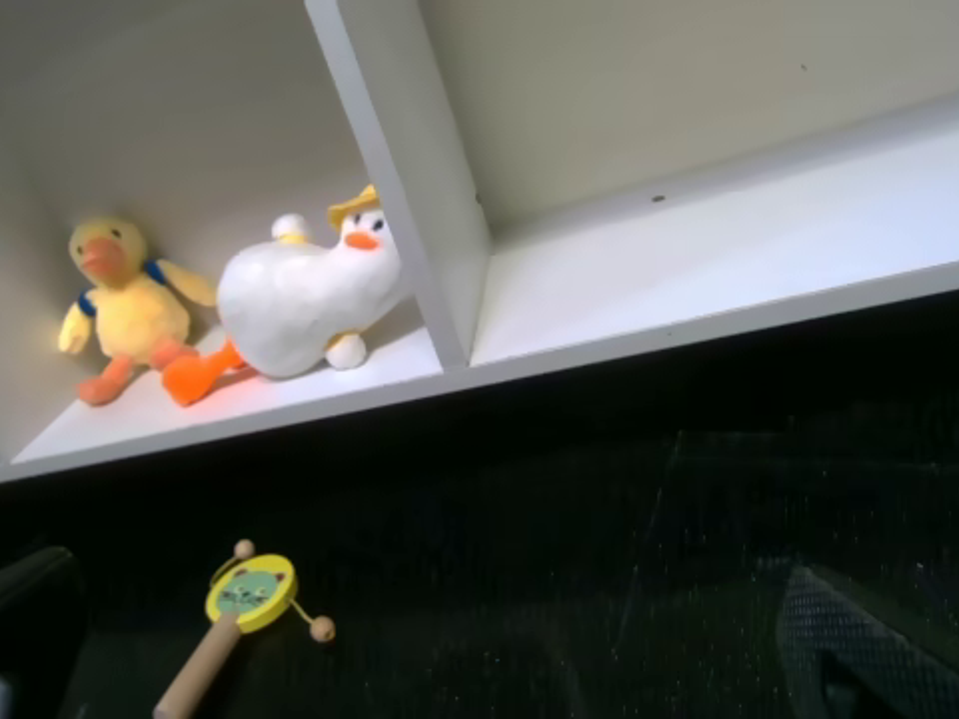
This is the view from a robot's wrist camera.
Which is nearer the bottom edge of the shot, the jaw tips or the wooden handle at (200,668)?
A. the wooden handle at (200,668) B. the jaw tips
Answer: A.
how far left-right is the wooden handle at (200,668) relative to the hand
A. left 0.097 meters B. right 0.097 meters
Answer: A.
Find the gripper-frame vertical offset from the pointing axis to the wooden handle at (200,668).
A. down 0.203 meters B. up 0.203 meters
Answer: A.
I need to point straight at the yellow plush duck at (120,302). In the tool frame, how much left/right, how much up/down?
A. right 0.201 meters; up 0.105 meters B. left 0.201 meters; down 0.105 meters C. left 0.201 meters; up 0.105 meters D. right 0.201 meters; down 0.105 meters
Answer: B.
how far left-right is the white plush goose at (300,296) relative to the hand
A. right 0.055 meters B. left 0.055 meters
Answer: B.
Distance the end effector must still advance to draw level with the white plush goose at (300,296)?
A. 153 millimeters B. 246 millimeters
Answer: B.
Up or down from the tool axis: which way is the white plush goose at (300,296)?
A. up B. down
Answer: B.
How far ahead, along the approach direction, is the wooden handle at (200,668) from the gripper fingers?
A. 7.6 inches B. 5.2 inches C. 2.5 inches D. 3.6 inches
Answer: B.
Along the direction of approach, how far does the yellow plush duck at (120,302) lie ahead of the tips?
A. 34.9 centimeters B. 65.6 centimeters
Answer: A.
